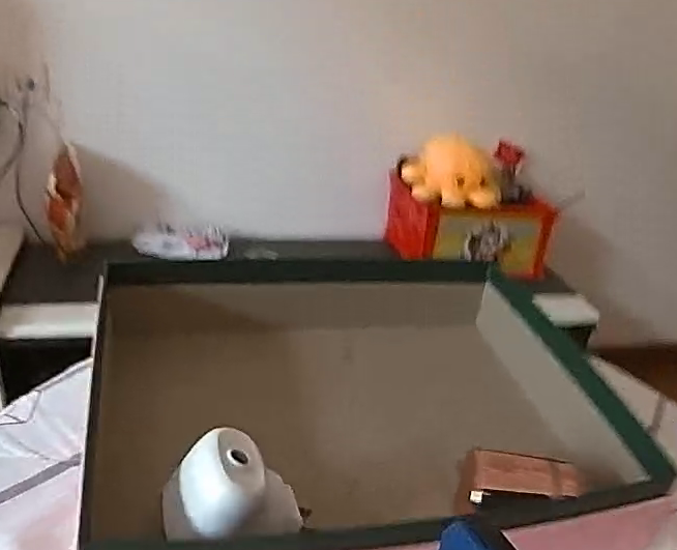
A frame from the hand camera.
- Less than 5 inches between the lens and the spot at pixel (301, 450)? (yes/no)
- no
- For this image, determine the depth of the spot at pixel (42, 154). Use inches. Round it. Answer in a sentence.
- From where the picture was taken, the spot at pixel (42, 154) is about 46 inches away.
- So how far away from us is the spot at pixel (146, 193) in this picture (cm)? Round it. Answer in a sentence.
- Along the camera's viewing axis, the spot at pixel (146, 193) is 127 centimeters out.
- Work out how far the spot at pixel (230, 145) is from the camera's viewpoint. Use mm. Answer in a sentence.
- Measured from the camera, the spot at pixel (230, 145) is 1277 millimeters away.
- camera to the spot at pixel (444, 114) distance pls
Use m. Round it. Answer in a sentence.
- Along the camera's viewing axis, the spot at pixel (444, 114) is 1.38 meters out.
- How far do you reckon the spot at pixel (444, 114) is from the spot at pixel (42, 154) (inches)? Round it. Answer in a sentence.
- As the crow flies, the spot at pixel (444, 114) to the spot at pixel (42, 154) is 34 inches.
